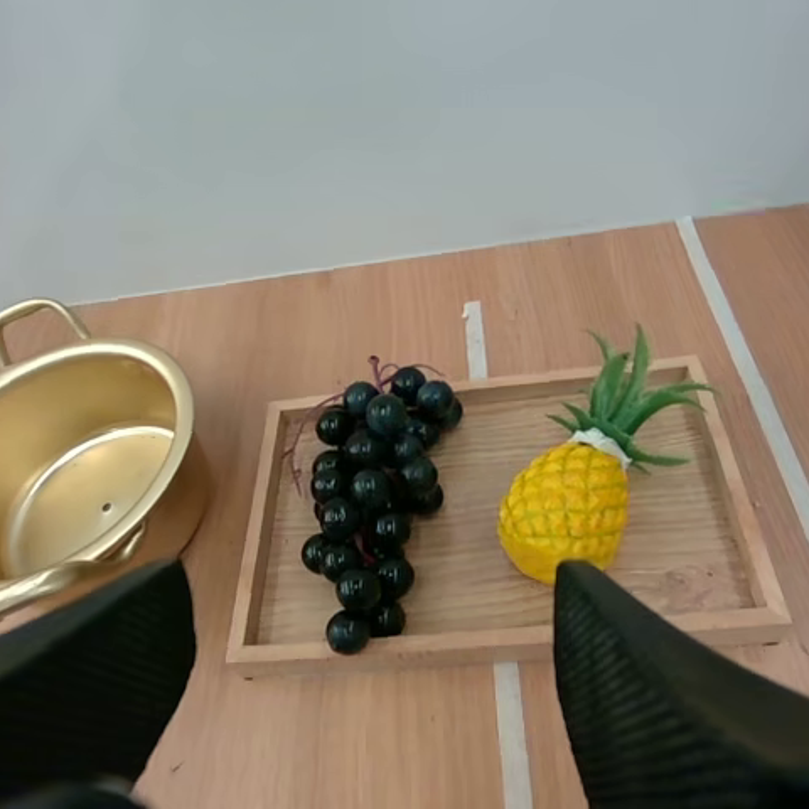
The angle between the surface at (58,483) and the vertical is 85 deg.
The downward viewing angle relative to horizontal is 51 deg.
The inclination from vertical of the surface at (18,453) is 13 deg.
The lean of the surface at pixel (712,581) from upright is 90 deg.
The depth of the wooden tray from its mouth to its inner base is 16mm.
